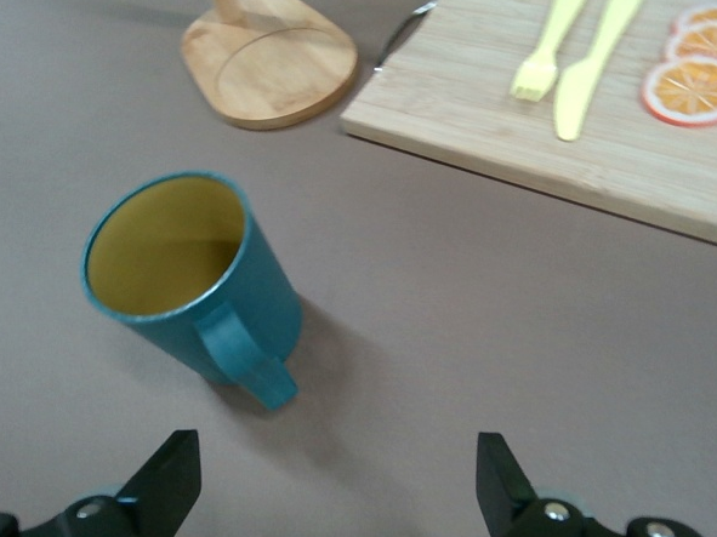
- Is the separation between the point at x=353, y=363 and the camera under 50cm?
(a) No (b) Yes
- (b)
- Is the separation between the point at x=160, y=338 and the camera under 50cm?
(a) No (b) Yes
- (b)
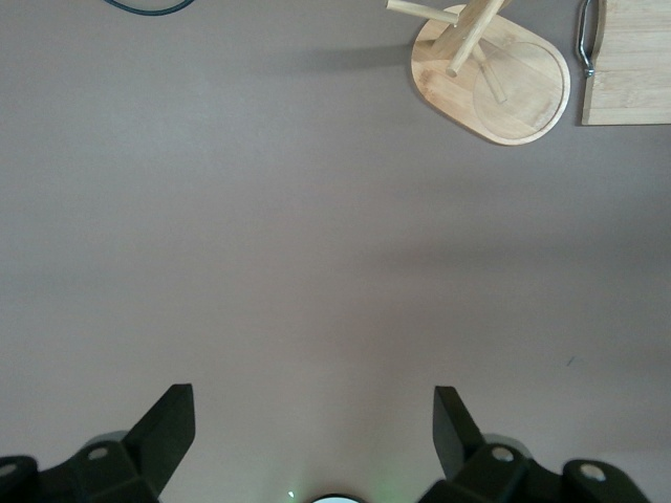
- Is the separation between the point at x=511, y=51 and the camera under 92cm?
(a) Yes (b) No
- (a)
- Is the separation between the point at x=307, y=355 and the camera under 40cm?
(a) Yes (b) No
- (b)
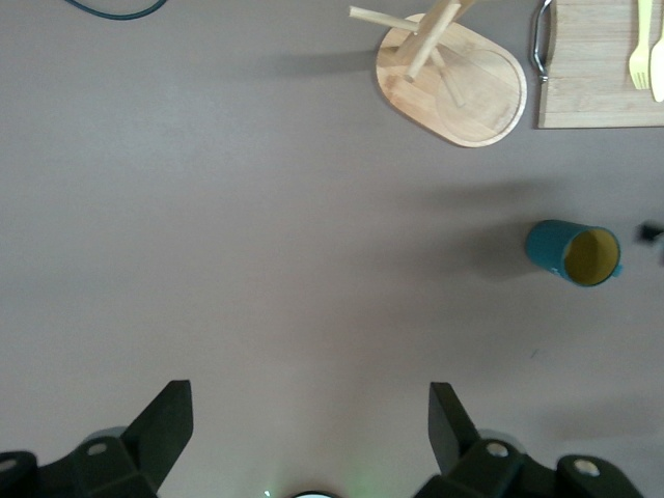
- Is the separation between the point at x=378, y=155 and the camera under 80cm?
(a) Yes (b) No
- (a)
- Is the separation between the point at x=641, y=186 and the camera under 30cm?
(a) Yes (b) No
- (b)
